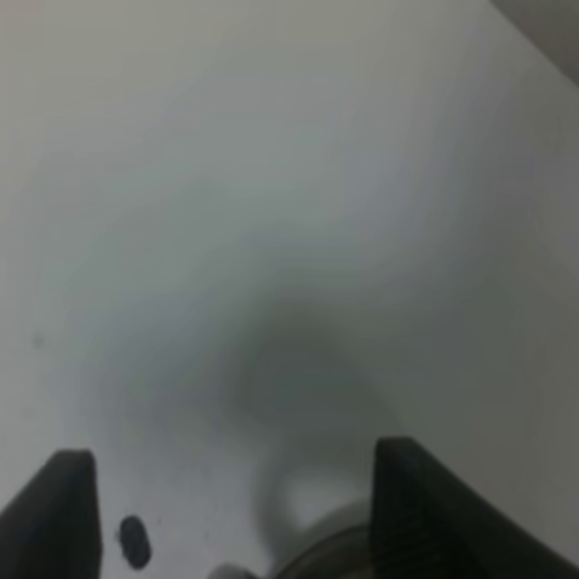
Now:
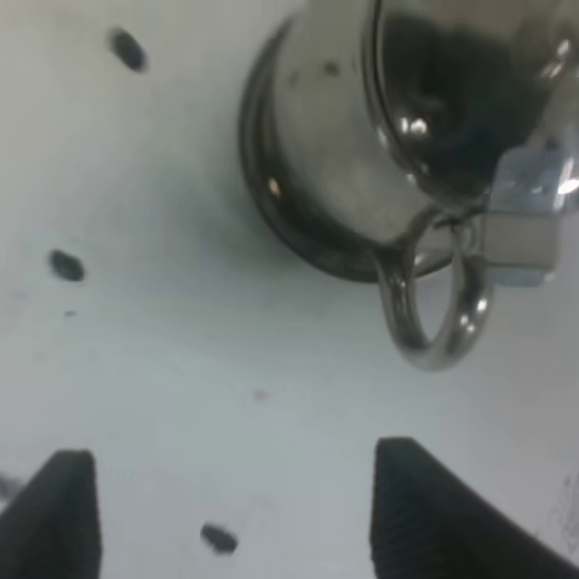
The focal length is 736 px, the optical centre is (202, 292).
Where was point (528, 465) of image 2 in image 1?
out of view
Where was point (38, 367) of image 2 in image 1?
out of view
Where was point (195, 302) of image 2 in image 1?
out of view
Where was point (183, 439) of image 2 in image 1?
out of view
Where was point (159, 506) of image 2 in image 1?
out of view
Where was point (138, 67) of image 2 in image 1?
[135, 568]
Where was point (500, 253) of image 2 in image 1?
out of view
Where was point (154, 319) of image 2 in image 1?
out of view
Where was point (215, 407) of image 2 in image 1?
out of view
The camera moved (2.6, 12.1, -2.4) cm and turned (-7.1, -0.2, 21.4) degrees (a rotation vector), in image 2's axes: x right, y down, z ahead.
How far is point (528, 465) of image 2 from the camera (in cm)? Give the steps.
In image 1: out of view, so can't triangulate
Depth ≈ 25.6 cm
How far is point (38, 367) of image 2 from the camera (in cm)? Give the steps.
In image 1: out of view, so can't triangulate
Depth ≈ 22.9 cm
